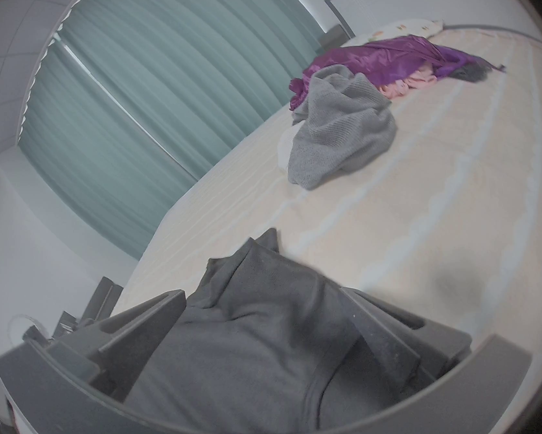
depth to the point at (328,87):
18 cm
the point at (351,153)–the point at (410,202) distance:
9 cm
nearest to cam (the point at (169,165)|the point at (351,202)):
the point at (351,202)
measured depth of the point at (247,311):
15 cm
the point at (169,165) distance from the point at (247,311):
157 cm
